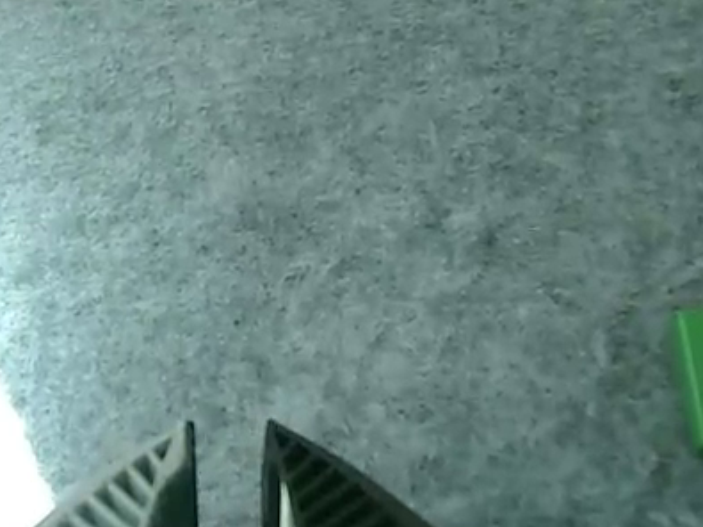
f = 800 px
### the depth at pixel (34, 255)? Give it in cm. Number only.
23.7

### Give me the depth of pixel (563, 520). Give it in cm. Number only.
17.7

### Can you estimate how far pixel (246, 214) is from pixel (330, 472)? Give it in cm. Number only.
13.0

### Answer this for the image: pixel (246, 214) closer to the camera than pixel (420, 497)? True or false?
False

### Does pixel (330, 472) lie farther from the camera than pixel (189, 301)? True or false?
False

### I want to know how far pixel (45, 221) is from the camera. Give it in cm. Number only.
24.4

